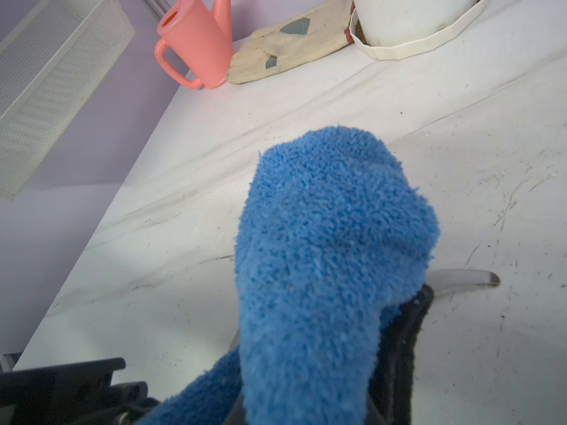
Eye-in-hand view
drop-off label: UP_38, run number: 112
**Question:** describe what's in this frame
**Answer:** A blue fuzzy cloth is bunched up in front of the camera over a white marbled surface, with a coral pitcher, a beige cloth item and a white pot at the back.

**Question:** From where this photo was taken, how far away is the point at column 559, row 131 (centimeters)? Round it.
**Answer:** From where the picture was taken, the point at column 559, row 131 is about 17 cm away.

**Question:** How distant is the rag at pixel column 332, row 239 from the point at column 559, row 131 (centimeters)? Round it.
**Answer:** The estimated distance from the rag at pixel column 332, row 239 to the point at column 559, row 131 is 24 cm.

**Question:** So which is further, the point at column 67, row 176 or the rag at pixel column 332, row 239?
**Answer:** From the camera's viewpoint, the farther of the point at column 67, row 176 and the rag at pixel column 332, row 239 is the point at column 67, row 176.

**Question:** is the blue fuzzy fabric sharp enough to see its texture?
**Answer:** Yes, the fuzzy texture of the blue fabric is clearly visible.

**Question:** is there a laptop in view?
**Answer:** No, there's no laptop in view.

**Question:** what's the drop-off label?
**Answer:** The drop-off label is UP_38.

